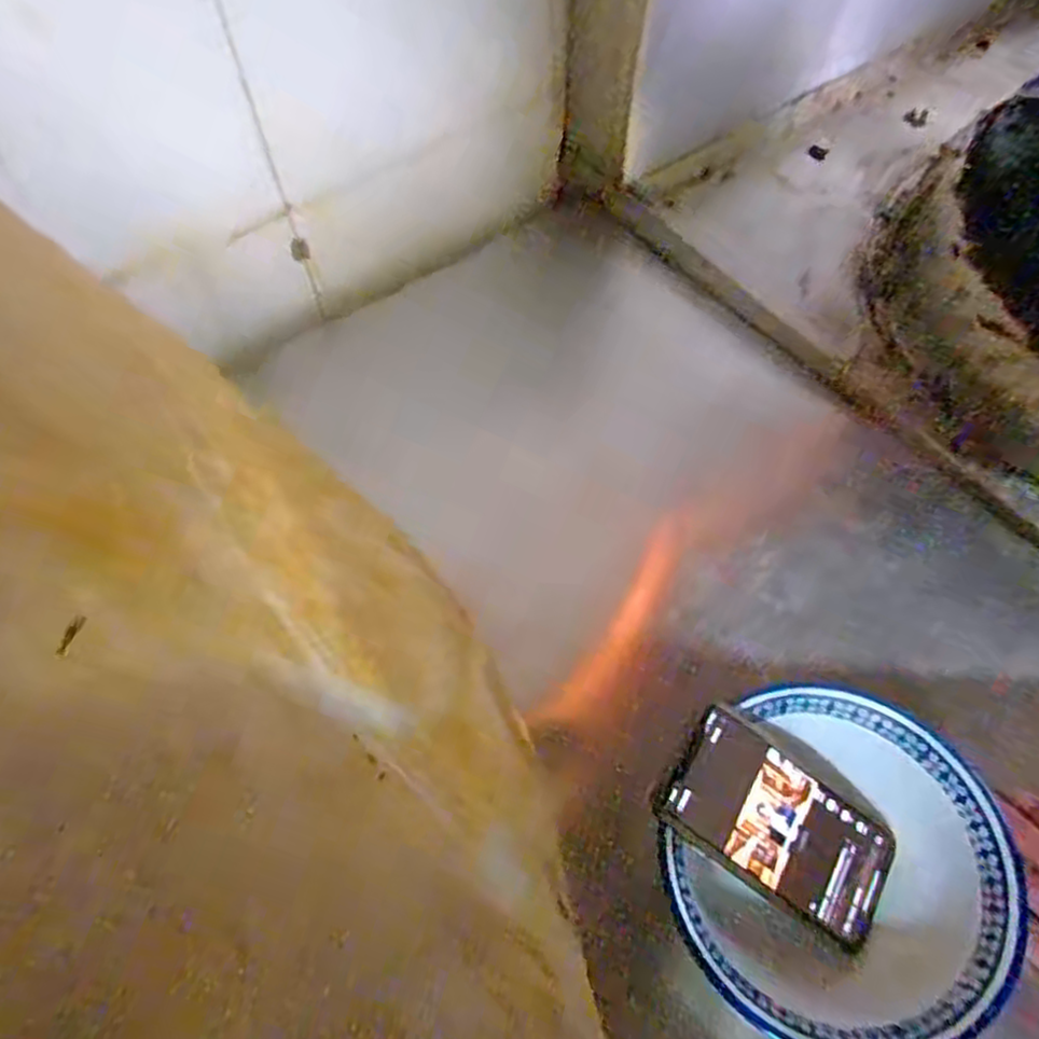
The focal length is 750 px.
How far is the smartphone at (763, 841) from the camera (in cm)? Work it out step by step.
Opposite edges: (679, 754), (884, 886)
Actual size parallel to the image plane ≈ 14.5 cm
Apparent size = √((884 − 679)² + (886 − 754)²) = 244 px
Distance = focal length × actual size ÷ apparent size = 750 × 14.5 ÷ 244 = 44.6 cm
